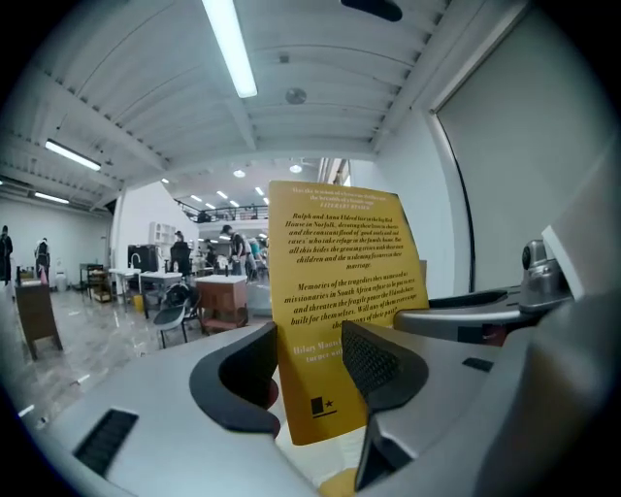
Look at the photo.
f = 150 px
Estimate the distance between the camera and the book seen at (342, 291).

Roughly 4.2 in from the viewpoint.

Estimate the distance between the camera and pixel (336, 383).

Roughly 3.5 in from the viewpoint.

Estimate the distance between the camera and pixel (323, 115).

Roughly 60.1 in from the viewpoint.

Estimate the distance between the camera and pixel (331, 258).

Roughly 4.3 in from the viewpoint.

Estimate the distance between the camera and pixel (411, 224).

Roughly 57.4 in from the viewpoint.

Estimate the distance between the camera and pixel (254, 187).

Roughly 202.0 in from the viewpoint.

